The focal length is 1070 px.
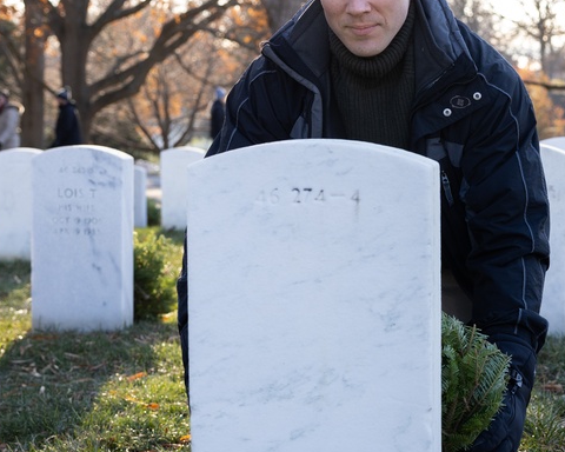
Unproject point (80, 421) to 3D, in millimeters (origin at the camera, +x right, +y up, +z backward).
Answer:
(-920, -898, -5072)

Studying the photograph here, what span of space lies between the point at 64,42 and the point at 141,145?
20.4 metres

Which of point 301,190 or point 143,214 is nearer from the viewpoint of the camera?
point 301,190

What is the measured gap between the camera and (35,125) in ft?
79.0

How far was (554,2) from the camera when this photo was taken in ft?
105

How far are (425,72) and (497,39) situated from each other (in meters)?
36.6

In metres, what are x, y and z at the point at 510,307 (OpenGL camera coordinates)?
(0.73, -0.26, -3.39)

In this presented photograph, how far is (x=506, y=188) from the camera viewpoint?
11.0 ft

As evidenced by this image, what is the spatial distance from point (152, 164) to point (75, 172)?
36.8 meters

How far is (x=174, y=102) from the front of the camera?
1876 inches

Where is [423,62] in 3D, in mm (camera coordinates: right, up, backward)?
(435, 505, -3291)

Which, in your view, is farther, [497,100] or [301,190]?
[497,100]

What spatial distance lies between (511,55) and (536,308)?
3977 centimetres

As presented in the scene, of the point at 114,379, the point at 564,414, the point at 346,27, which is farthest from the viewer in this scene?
the point at 114,379

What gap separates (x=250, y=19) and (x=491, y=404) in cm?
2230

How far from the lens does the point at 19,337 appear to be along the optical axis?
7.25m

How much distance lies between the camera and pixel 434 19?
328cm

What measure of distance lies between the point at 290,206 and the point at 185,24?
20.6 metres

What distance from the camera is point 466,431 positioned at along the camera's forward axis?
3.16 metres

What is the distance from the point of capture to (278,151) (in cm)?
268

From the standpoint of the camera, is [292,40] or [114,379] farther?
[114,379]

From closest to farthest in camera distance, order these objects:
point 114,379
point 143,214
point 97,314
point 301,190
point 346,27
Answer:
point 301,190
point 346,27
point 114,379
point 97,314
point 143,214

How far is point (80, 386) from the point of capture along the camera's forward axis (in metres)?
5.90
